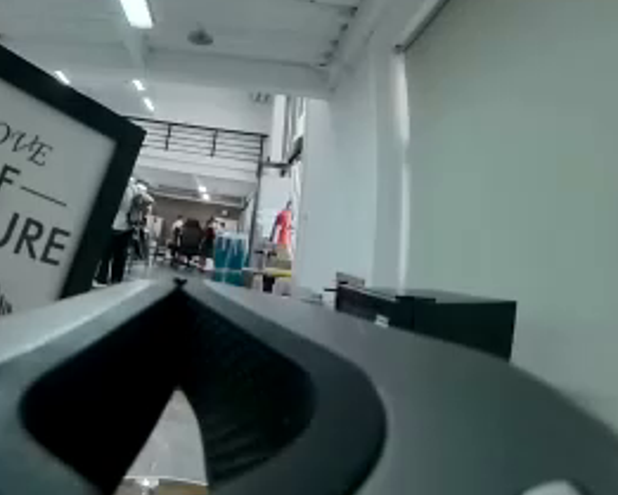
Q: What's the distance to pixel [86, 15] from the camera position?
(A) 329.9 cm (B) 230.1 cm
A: B
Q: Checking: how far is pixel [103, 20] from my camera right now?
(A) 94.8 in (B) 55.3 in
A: A
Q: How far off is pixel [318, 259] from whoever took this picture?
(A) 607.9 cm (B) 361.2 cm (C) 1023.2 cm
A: B
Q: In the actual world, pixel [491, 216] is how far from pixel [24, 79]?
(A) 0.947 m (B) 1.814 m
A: B
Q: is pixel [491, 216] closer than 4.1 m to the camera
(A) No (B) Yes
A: B
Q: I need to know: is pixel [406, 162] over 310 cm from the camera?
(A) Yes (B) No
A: B
